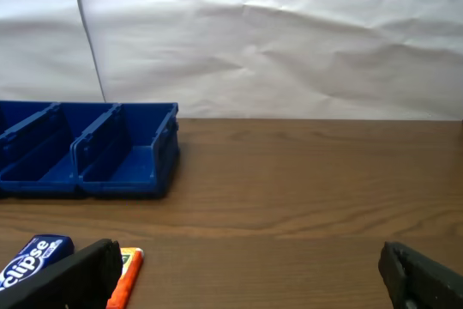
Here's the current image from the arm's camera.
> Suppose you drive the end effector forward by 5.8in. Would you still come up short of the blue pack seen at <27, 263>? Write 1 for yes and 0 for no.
0
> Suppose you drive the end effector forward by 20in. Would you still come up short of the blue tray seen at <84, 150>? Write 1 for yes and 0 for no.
0
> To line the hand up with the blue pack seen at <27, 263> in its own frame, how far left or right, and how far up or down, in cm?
left 20.6, down 13.0
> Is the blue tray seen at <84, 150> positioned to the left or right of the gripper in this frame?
left
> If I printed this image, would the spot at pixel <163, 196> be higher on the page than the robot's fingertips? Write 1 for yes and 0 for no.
1
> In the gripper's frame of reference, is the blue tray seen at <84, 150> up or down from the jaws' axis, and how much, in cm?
down 8.4
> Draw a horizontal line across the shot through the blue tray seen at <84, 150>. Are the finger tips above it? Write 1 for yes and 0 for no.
0
